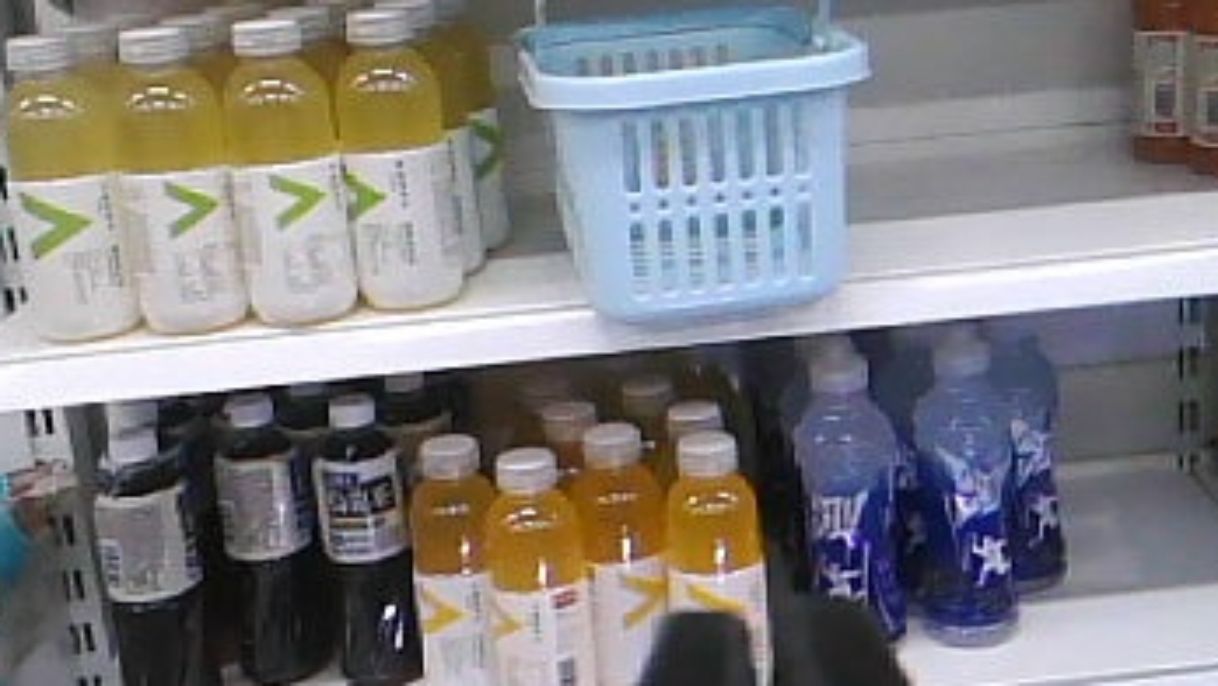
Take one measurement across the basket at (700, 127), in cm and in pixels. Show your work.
Physical span ≈ 16.6 cm
Edge pixels: (554, 142), (843, 113)
Span in the image = √((843 − 554)² + (142 − 113)²) = 290 px
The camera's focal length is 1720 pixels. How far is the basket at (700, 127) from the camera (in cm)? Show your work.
Depth = focal length × physical span / span in the image = 1720 × 16.6 / 290 = 98.5 cm
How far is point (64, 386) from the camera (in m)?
1.031
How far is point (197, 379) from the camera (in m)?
1.044
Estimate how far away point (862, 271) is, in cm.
109.7
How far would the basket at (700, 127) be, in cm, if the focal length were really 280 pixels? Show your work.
Depth = focal length × physical span / span in the image = 280 × 16.6 / 290 = 16.0 cm
